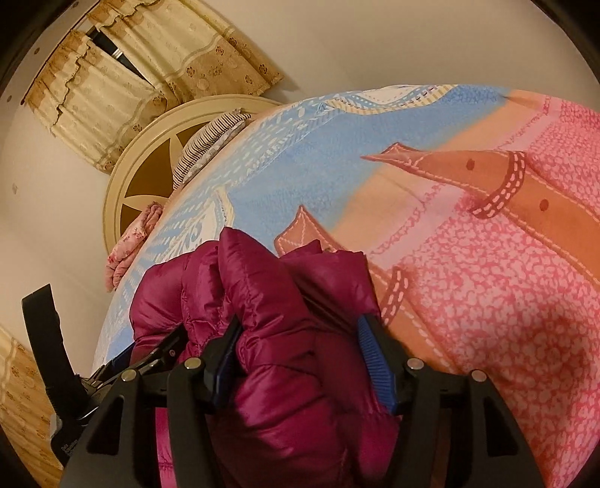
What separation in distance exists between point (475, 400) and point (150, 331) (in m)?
0.20

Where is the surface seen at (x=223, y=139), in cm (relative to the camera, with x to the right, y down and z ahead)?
(-44.7, -65.7, 112.2)

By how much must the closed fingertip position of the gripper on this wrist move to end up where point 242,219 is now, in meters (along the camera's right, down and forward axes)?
(-0.079, -0.083, 0.158)

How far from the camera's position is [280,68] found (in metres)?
1.28

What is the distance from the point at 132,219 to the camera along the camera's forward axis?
1.43 metres

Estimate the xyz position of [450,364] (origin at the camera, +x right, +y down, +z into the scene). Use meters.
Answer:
(0.066, 0.049, 0.079)

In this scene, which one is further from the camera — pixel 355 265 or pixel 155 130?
pixel 155 130

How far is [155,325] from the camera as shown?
145 millimetres

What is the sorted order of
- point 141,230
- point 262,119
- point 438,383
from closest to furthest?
point 438,383
point 262,119
point 141,230

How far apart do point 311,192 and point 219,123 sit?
1271mm

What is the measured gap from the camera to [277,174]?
31.0cm

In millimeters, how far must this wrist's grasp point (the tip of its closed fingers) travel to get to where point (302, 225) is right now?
97

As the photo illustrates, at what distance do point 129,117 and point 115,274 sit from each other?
111.8cm

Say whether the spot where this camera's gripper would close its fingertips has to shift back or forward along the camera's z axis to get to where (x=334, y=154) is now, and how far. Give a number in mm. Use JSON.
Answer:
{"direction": "forward", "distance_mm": 116}

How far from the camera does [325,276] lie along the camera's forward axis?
0.13 m

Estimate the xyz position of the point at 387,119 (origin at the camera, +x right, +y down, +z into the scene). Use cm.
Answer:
(10.0, -16.1, 22.5)

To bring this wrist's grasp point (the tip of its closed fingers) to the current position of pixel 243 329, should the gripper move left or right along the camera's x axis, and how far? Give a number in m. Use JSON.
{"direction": "left", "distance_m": 0.028}

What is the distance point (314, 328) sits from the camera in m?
0.10

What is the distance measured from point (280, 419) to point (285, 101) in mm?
1862

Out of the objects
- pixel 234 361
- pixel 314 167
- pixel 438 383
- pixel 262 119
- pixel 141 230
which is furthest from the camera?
pixel 141 230

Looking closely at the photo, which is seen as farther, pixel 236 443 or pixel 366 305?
pixel 366 305

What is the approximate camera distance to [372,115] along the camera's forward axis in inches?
10.01

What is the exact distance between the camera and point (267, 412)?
0.213 feet

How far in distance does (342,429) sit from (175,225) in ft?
2.21

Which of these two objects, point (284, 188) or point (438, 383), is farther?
point (284, 188)

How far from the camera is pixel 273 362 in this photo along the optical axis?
0.257 ft

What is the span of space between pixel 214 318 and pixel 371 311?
0.282 feet
